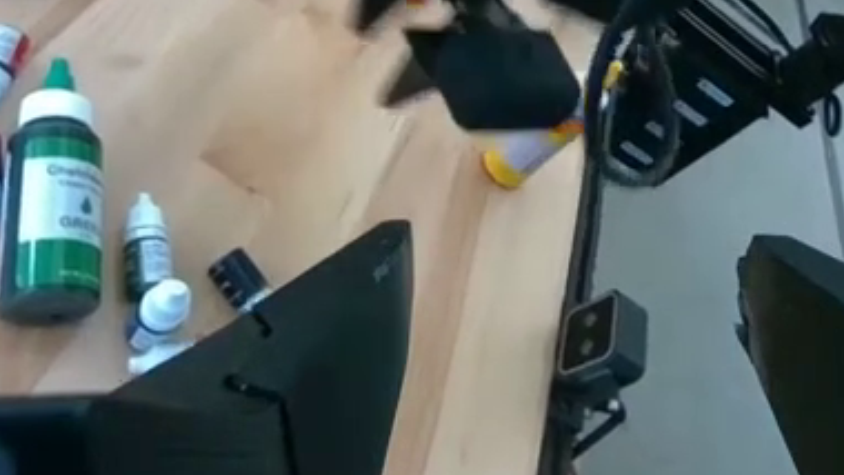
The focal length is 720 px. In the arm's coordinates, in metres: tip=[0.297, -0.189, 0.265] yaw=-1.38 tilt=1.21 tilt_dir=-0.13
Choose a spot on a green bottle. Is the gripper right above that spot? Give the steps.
Green bottle: at (52, 214)
Going straight down, the gripper lands: below the image
Gap right in the image ~ -0.062 m
Gap up in the image ~ 0.103 m
Image right, in the arm's axes = (cos(yaw), sin(yaw)) = (cos(-1.38), sin(-1.38)) = (0.190, -0.982)
Image up, in the arm's axes = (-sin(yaw), cos(yaw)) = (0.982, 0.190)
Move = gap right * image right + gap up * image up = -0.062 * (0.190, -0.982) + 0.103 * (0.982, 0.190) = (0.089, 0.080) m
Target = tip + move = (0.297, -0.189) + (0.089, 0.080) = (0.386, -0.109) m
Distance to move = sqrt(0.089**2 + 0.080**2) = 0.120 m
Lined up (within 0.02 m)? 0.120 >= 0.02, so no
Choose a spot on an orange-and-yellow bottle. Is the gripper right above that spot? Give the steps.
Orange-and-yellow bottle: at (520, 149)
Going straight down, the gripper lands: below the image
Gap right in the image ~ 0.155 m
Gap up in the image ~ 0.244 m
Image right, in the arm's axes = (cos(yaw), sin(yaw)) = (cos(-1.38), sin(-1.38)) = (0.190, -0.982)
Image up, in the arm's axes = (-sin(yaw), cos(yaw)) = (0.982, 0.190)
Move = gap right * image right + gap up * image up = 0.155 * (0.190, -0.982) + 0.244 * (0.982, 0.190) = (0.269, -0.106) m
Target = tip + move = (0.297, -0.189) + (0.269, -0.106) = (0.566, -0.295) m
Distance to move = sqrt(0.269**2 + (-0.106)**2) = 0.289 m
Lined up (within 0.02 m)? 0.289 >= 0.02, so no
